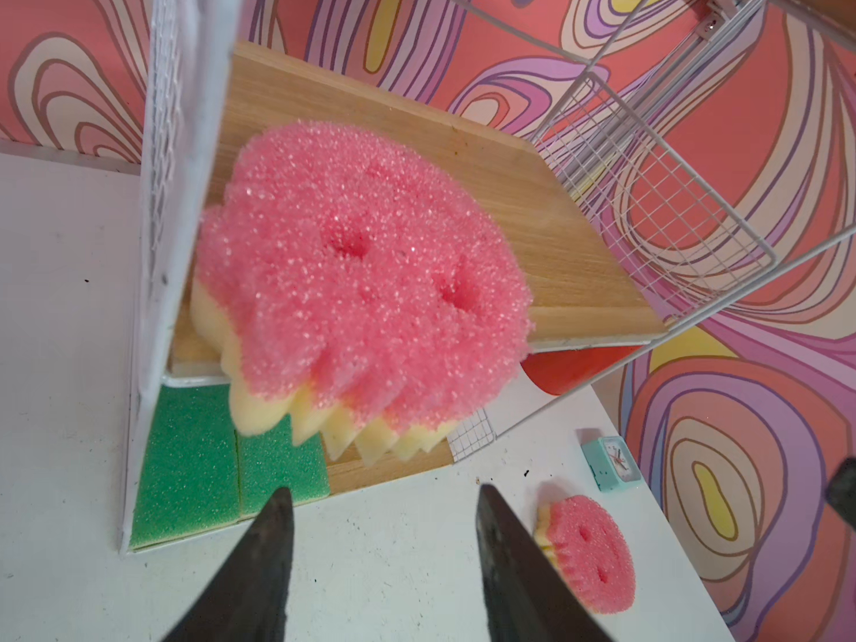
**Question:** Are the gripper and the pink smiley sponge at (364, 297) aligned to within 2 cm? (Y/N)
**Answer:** N

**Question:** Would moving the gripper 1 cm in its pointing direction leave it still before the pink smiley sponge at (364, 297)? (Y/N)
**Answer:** Y

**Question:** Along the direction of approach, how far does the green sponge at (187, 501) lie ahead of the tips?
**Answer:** Looks like 0.113 m.

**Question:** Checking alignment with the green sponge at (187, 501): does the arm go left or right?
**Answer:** Looks like left.

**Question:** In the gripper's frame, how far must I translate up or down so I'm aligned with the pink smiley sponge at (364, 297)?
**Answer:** It's 0.043 m up.

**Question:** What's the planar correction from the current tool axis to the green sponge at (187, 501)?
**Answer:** Shift 0.135 m left and 0.153 m down.

